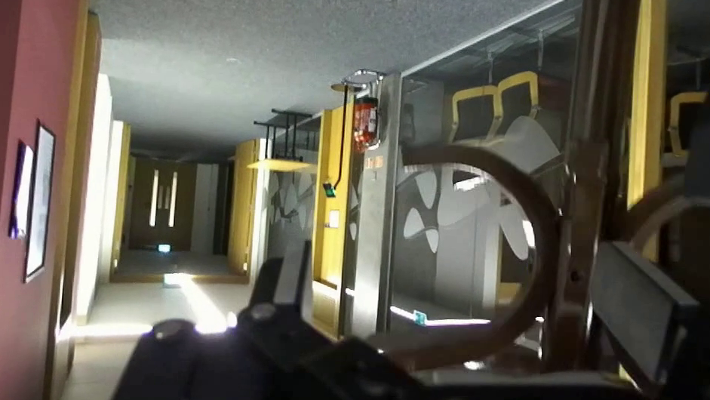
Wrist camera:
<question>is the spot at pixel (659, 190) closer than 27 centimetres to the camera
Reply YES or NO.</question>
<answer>NO</answer>
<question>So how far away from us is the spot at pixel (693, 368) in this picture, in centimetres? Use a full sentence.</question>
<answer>Along the camera's viewing axis, the spot at pixel (693, 368) is 9.4 centimetres out.</answer>
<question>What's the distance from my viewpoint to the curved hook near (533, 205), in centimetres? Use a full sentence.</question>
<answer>The curved hook near (533, 205) lies at roughly 40.0 centimetres from the camera.</answer>
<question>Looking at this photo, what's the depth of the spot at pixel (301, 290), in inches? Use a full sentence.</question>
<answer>The distance between the lens and the spot at pixel (301, 290) is 5.0 inches.</answer>
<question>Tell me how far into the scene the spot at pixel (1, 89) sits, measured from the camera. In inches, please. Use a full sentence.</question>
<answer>The camera sees the spot at pixel (1, 89) at a depth of 66.8 inches.</answer>
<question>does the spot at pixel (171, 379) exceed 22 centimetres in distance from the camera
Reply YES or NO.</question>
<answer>NO</answer>
